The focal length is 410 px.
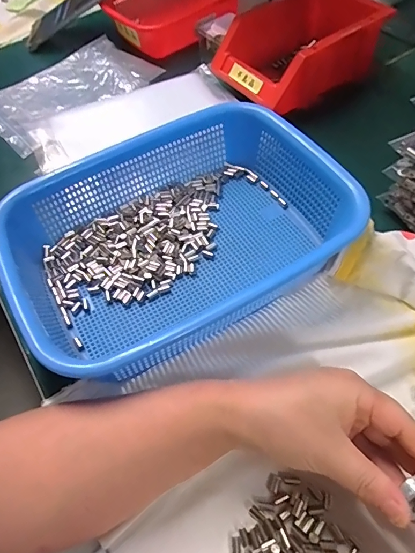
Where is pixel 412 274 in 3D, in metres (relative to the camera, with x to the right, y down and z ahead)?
(0.169, -0.002, 0.349)

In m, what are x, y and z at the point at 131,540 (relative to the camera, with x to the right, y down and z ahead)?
(-0.052, 0.179, 0.282)

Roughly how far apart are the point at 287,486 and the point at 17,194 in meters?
0.32

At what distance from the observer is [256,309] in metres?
0.36

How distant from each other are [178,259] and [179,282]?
0.077 ft

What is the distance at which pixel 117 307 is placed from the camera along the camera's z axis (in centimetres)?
37.2

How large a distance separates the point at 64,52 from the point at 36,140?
210 mm

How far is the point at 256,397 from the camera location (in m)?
0.26

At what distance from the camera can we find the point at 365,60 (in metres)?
0.53

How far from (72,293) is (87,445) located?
0.527 feet

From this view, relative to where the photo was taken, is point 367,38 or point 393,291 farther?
point 367,38

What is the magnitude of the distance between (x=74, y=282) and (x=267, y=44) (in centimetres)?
39.9

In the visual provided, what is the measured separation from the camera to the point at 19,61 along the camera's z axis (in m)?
0.64

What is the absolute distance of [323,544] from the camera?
0.909 feet

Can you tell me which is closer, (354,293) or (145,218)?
(354,293)

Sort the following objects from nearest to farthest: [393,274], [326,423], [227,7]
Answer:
[326,423] < [393,274] < [227,7]

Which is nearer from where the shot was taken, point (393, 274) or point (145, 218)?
point (393, 274)

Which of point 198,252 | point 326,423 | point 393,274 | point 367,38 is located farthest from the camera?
point 367,38

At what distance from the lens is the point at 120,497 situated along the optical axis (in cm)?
26.2

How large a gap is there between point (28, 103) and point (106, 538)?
1.772 ft

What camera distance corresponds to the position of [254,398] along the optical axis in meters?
0.26

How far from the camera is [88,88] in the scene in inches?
22.68

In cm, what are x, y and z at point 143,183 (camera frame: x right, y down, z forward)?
(-6.6, -9.7, 42.9)
